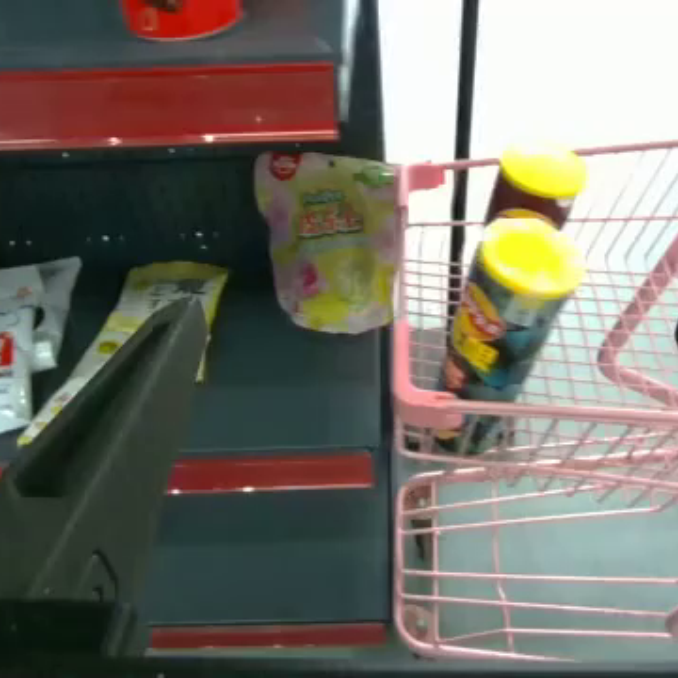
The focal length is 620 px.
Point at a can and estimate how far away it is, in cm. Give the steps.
Pixel: (541, 172)
Endpoints: (496, 184), (580, 188)
Span in pixels = sqrt((580 - 496)^2 + (188 - 184)^2) = 84 px
Physical span ≈ 6.2 cm
Distance = focal length * physical span / span in pixels = 620 * 6.2 / 84 = 45.8 cm
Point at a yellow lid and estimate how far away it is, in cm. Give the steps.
Pixel: (530, 255)
Endpoints: (481, 258), (581, 258)
Span in pixels = 581 - 481 = 100 px
Physical span ≈ 6.4 cm
Distance = focal length * physical span / span in pixels = 620 * 6.4 / 100 = 39.7 cm
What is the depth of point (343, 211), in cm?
67.6
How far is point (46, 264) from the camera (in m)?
0.796
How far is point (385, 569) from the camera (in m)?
0.949
